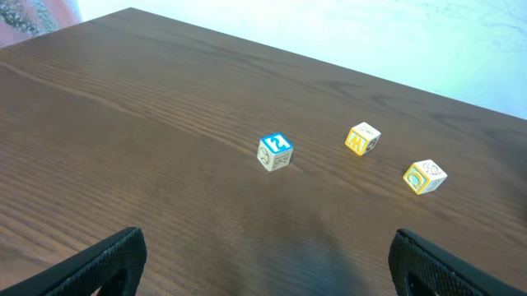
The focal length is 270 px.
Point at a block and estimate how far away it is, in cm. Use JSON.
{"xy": [275, 148], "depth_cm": 30.3}
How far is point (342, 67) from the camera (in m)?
0.57
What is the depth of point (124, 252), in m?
0.08
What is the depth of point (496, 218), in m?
0.32
